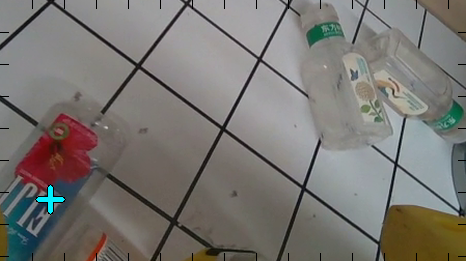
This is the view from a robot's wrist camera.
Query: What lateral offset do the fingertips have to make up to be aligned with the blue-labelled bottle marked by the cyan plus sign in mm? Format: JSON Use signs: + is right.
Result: {"right_mm": -87}
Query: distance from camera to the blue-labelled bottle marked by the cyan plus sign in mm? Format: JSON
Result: {"value_mm": 252}
